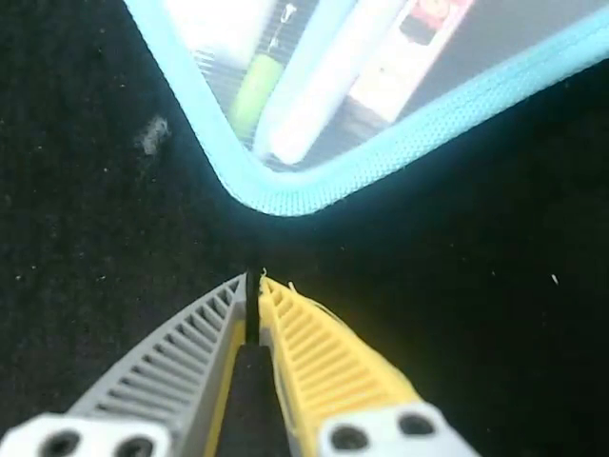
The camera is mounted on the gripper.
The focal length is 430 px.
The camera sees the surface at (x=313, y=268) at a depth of 5.5 in.
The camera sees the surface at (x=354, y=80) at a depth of 5.3 in.
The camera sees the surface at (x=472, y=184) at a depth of 5.3 in.
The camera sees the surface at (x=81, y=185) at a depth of 6.1 in.
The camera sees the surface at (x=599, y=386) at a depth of 5.2 in.
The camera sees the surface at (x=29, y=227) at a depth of 6.1 in.
